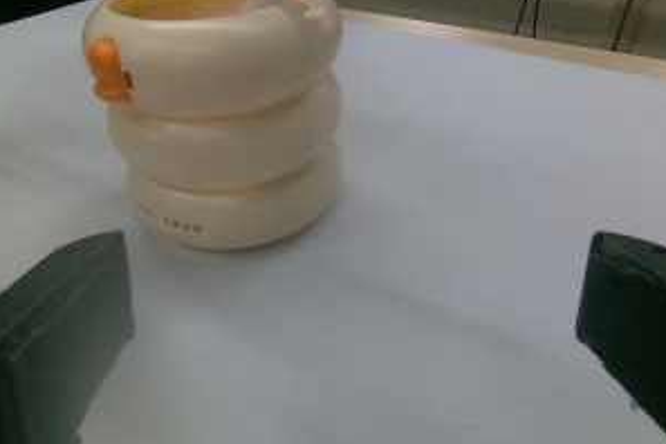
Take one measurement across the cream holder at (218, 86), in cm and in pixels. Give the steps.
True span ≈ 9.2 cm
Edges: (108, 109), (339, 109)
Span in the image = 339 - 108 = 231 px
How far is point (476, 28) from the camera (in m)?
1.37
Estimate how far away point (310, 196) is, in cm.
21.3
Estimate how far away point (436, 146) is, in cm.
27.8
